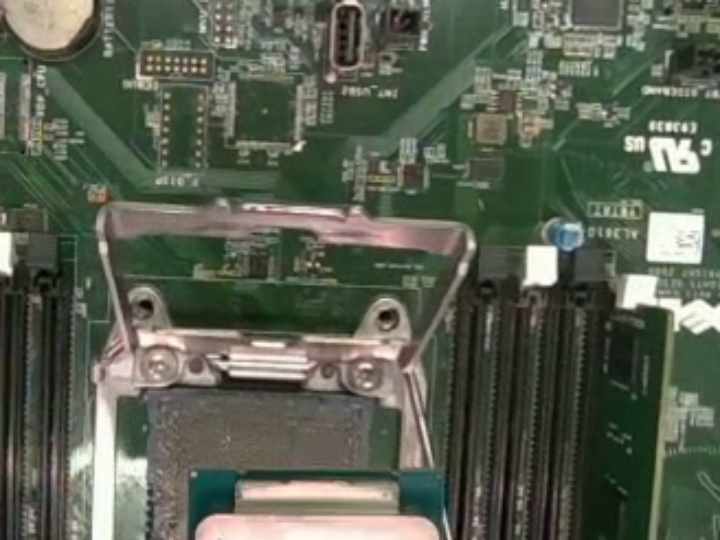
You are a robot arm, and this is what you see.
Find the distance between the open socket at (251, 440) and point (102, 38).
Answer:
9.8 cm
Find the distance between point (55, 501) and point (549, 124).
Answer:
14.5 cm
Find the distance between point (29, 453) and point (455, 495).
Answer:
10.0 cm
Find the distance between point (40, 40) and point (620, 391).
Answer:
14.8 cm
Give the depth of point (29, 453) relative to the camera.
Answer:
19.4 cm
